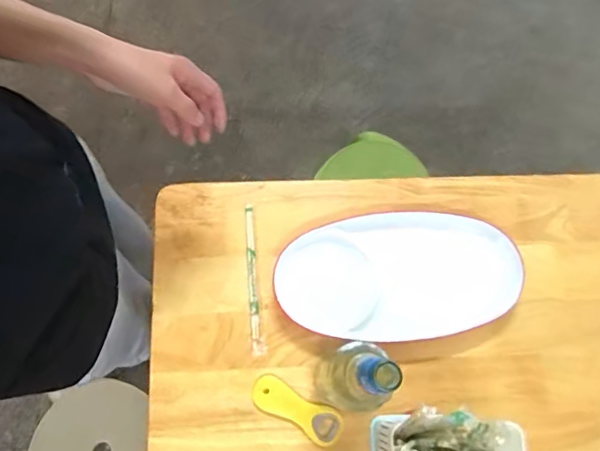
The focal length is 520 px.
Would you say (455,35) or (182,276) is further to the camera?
(455,35)

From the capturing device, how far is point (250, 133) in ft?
5.707

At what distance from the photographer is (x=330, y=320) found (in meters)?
0.700

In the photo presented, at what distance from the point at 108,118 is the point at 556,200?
136.7cm

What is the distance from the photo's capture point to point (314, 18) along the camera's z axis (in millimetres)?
1872

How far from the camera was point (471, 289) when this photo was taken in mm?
710

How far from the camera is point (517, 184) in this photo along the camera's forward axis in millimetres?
800

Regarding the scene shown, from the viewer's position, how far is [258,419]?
0.683 m

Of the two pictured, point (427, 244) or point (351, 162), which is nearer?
point (427, 244)

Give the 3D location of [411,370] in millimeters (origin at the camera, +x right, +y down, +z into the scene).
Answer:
(156, 201, 718)

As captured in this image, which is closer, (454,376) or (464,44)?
(454,376)

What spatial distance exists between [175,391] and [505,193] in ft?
1.854

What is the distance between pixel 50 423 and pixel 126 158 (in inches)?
35.73

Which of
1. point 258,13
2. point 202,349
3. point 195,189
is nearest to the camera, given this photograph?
point 202,349

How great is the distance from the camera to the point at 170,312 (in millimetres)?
715

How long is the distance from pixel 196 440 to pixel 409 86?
1.404 m

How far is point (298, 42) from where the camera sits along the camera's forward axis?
1.880 m

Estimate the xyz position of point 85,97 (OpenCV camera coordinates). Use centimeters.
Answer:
(-68.6, -40.7, 164.4)

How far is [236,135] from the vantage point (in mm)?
1735

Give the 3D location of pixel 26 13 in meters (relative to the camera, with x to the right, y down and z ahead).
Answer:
(-0.250, -0.193, 0.471)

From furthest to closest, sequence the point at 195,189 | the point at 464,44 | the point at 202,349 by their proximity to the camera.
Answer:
1. the point at 464,44
2. the point at 195,189
3. the point at 202,349

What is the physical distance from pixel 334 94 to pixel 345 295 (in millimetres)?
1181

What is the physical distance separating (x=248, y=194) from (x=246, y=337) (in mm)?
212
